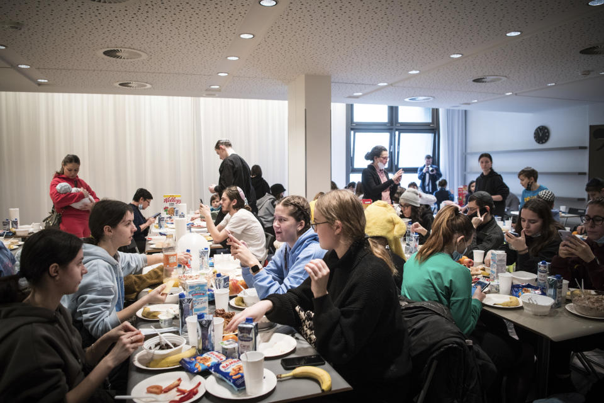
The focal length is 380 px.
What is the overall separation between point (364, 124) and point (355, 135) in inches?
14.2

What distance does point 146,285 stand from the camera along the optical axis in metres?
2.60

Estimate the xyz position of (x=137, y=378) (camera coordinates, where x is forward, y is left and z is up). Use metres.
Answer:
(1.43, 0.62, -0.66)

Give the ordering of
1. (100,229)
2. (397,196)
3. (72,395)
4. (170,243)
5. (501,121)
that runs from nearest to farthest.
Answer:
(72,395), (100,229), (170,243), (397,196), (501,121)

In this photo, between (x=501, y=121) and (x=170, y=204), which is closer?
(x=170, y=204)

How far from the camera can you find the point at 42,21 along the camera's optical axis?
289cm

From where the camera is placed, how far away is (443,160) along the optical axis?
10.5 metres

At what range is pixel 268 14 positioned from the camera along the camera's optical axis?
2.91 metres

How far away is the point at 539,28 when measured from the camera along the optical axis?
126 inches

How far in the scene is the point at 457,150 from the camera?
10422mm

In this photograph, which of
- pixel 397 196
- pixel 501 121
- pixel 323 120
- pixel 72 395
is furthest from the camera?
pixel 501 121

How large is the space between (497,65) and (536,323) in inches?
130

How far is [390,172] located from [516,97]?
4.22m

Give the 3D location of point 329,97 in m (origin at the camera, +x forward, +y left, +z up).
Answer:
(4.80, -0.35, 1.31)

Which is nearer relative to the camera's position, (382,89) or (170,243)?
(170,243)

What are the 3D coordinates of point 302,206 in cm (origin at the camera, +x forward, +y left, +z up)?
(252, -1, -4)

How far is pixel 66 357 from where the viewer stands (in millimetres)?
1295

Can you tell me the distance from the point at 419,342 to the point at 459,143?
9870mm

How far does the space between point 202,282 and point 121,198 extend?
678cm

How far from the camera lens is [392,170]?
10266 millimetres

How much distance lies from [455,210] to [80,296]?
2079 mm

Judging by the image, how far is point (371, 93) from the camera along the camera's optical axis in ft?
19.4
